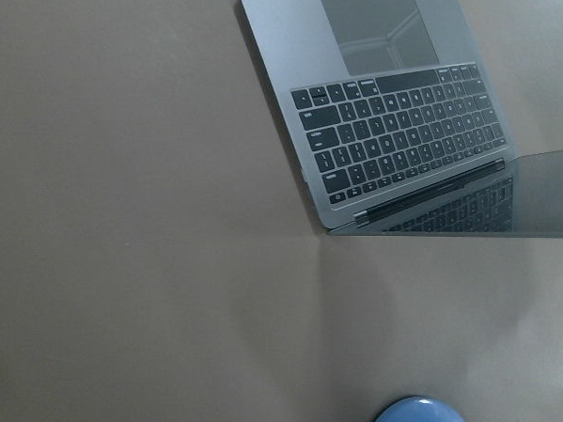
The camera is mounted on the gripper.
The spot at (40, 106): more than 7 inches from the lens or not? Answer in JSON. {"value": true}
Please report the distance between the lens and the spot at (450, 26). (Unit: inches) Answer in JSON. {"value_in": 19.6}
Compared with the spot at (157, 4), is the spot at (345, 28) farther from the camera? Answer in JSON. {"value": true}
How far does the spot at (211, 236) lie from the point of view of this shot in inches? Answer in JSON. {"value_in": 12.1}
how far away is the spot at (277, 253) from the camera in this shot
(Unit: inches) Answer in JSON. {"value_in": 13.1}
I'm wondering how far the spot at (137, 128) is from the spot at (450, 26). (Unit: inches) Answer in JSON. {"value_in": 15.2}
